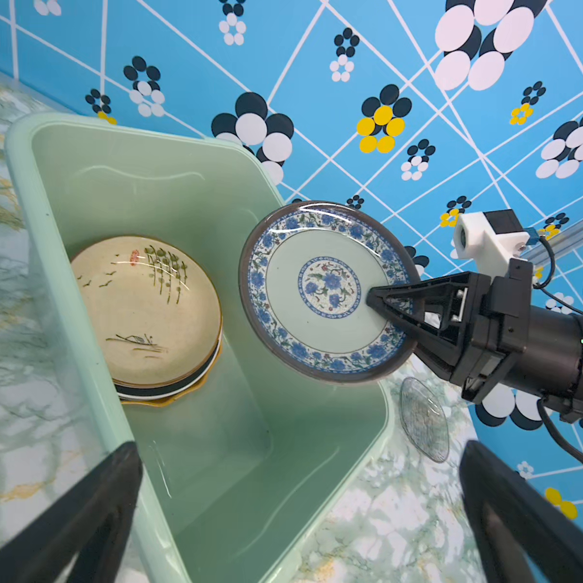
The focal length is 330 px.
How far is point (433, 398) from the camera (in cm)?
76.7
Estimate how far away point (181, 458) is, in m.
0.375
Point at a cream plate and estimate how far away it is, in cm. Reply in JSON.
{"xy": [146, 307], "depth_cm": 39.3}
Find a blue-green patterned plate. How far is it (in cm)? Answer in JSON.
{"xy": [316, 292], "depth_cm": 27.2}
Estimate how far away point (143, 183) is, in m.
0.361
